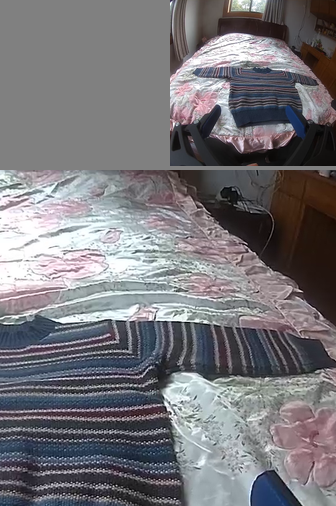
1. What's the camera depth reading for the surface at (108,268)? Roughly is fine.
The camera sees the surface at (108,268) at a depth of 1.02 meters.
2. Given 0.7 meters, is the surface at (135,220) nearer the camera than that? (Y/N)
N
3. Could you work out the distance between the surface at (304,452) and the surface at (143,380)? Roughly is fine.
Measured in 3D, the distance from the surface at (304,452) to the surface at (143,380) is 0.28 meters.
4. depth from camera for the surface at (43,207)
Roughly is fine.
In camera coordinates, the surface at (43,207) has a depth of 1.39 meters.
5. Which is closer to where the photo was taken from, the surface at (143,380) or the surface at (199,180)?
Comparing how far the surface at (143,380) and the surface at (199,180) are from the camera, the nearer is the surface at (143,380).
